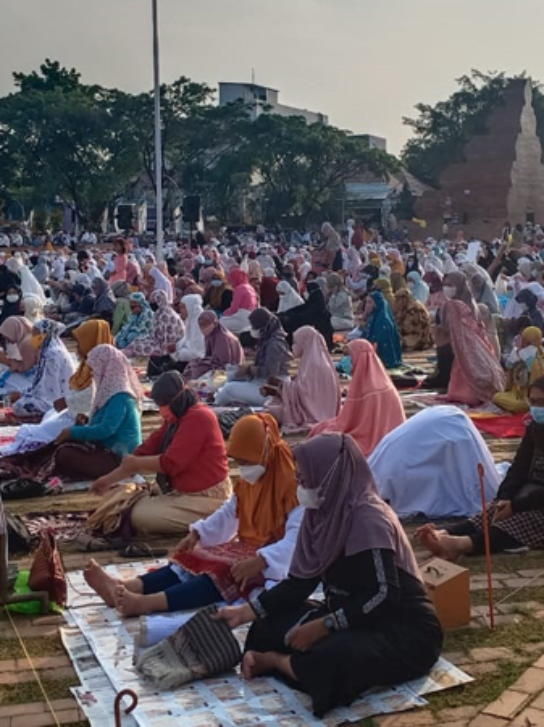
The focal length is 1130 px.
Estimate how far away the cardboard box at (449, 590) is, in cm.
468.0
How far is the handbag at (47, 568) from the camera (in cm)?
500.0
